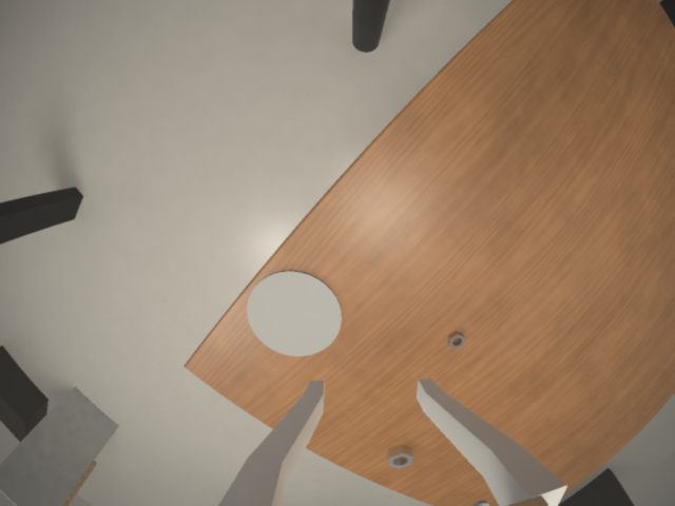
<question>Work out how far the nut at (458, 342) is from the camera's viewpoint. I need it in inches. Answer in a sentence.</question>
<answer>The camera is 12.3 inches from the nut at (458, 342).</answer>
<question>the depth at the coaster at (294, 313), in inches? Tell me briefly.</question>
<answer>Looks like 12.1 inches.</answer>
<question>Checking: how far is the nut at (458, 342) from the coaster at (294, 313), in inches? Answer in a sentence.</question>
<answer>The distance is about 6.9 inches.</answer>
